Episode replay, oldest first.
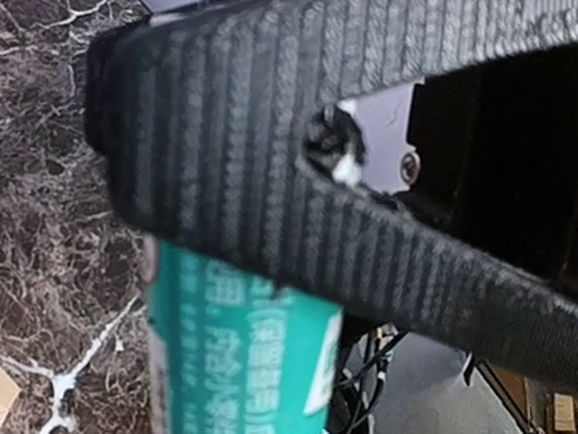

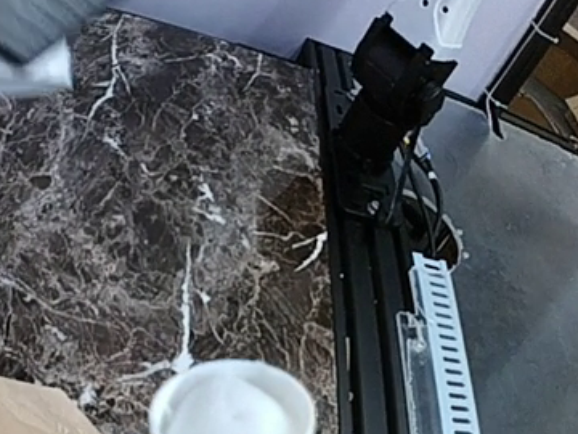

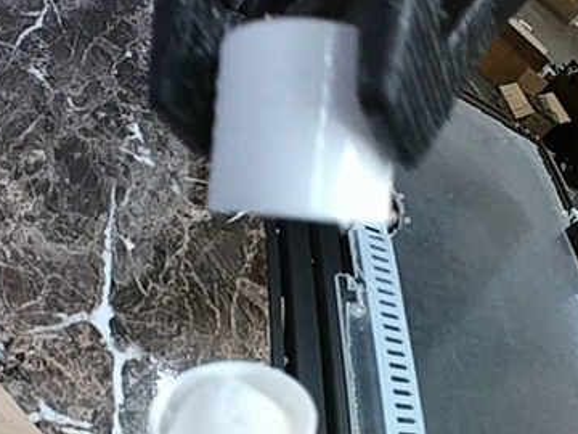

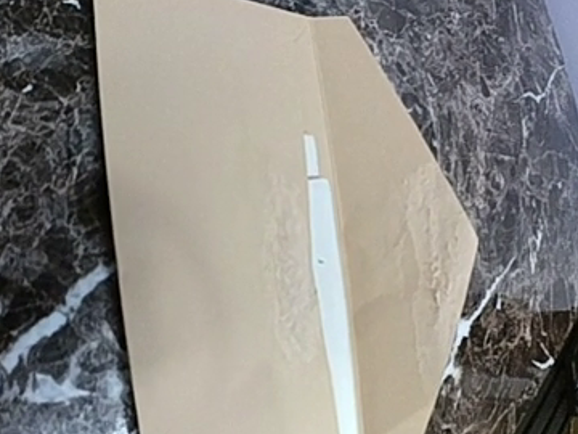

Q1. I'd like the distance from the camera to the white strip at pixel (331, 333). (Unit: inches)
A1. approx. 8.7 inches

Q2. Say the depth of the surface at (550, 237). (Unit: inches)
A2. approx. 17.7 inches

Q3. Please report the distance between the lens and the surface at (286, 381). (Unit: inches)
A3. approx. 8.0 inches

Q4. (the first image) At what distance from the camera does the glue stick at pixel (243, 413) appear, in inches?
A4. approx. 2.3 inches

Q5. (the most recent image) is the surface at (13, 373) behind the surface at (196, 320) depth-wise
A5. no

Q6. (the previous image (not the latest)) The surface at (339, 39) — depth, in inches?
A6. approx. 2.3 inches

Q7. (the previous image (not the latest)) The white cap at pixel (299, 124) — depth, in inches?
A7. approx. 2.3 inches

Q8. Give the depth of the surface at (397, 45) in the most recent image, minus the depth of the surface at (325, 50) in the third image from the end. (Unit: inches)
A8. -15.8 inches

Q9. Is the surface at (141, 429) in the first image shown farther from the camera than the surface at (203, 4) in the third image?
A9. yes

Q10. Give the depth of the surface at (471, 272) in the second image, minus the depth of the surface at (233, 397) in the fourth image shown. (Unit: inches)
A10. 13.2 inches

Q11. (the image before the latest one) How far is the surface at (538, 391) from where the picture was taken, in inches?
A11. approx. 18.9 inches

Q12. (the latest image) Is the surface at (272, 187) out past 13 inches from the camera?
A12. no

